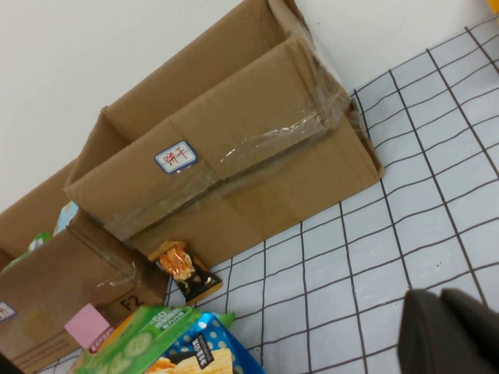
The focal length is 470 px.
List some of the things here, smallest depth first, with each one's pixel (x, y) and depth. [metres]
blue snack bag: [207, 347], 0.356 m
brown cardboard box: [242, 136], 0.432 m
brown cardboard box: [83, 264], 0.521 m
pink sticky note: [88, 324], 0.541 m
green snack bag: [44, 237], 0.573 m

